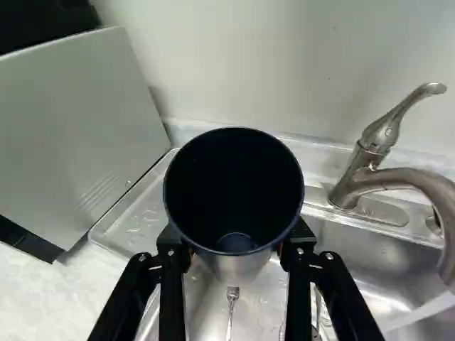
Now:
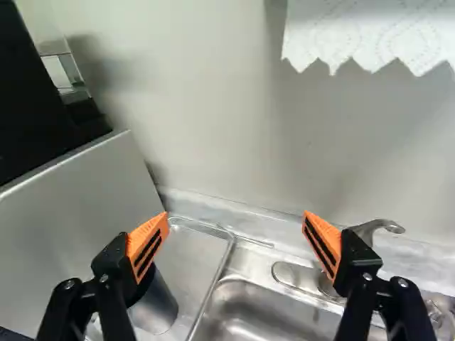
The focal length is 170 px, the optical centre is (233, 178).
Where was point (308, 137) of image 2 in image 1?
[334, 18]
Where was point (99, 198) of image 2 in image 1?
[97, 100]
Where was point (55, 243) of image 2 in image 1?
[54, 136]
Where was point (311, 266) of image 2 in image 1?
[321, 186]
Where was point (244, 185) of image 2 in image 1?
[254, 101]
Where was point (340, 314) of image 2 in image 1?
[347, 225]
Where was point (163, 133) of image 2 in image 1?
[161, 39]
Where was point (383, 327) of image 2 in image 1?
[395, 236]
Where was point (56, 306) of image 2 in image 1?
on the gripper
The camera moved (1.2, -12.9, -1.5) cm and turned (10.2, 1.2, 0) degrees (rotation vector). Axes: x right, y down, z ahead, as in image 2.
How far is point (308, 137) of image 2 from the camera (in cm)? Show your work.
In image 1: (334, 18)
Lens distortion: too large to triangulate
Depth ~ 32.5 cm
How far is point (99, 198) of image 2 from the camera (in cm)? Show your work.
In image 1: (97, 100)
Lens distortion: small
Corrected for the turn = (97, 100) rotated by (-10.2, -1.2, 0) degrees = (100, 133)
Disparity in y = 133 - 198 = -65 px
Pixels from centre = 133 - 178 = -45 px
Depth = (focal length * move down - pixels from centre * move ahead) / disparity = (170 * (-12.9) - (-45) * (-1.5)) / (-65) = (-2193 - 67.5) / (-65) = -2260.5 / (-65) = 34.8 cm
